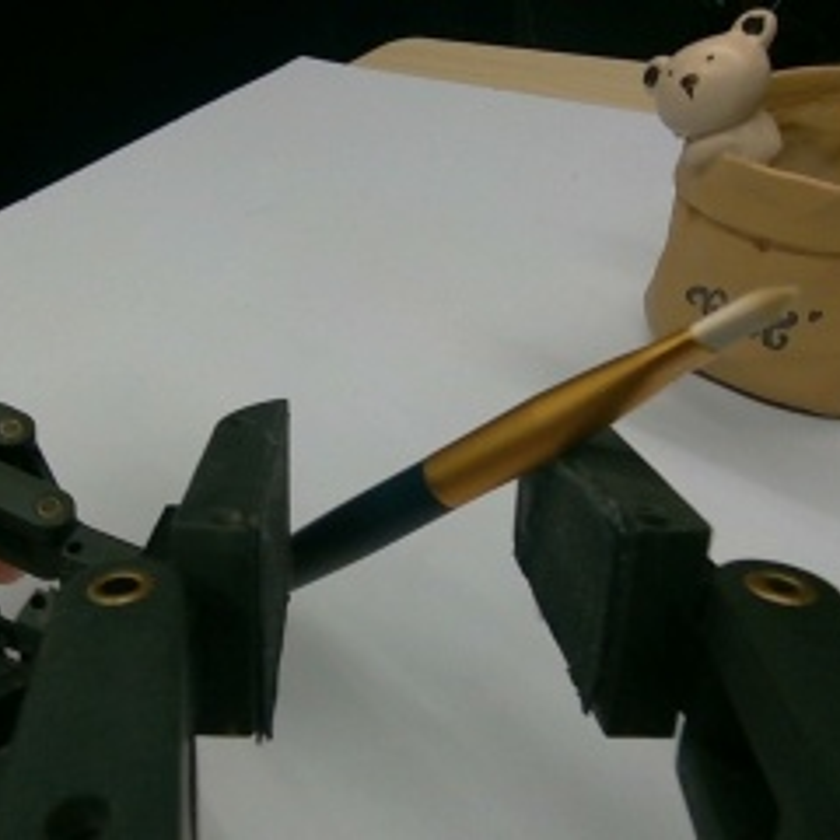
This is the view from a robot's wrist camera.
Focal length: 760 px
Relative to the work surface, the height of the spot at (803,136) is 5.8 cm.
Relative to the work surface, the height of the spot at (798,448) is 0.0 cm.
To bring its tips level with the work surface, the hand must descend 10.2 cm.
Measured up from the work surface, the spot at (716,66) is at 9.9 cm.
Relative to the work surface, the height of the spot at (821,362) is 2.4 cm.
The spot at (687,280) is 3.7 cm above the work surface.
